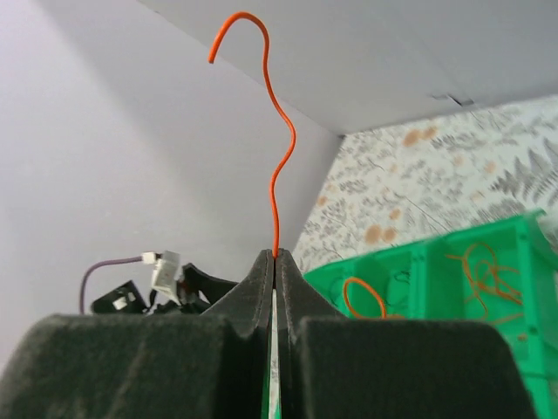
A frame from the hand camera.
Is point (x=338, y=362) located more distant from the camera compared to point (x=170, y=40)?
no

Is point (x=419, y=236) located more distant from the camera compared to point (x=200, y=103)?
no

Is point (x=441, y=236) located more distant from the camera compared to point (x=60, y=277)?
no

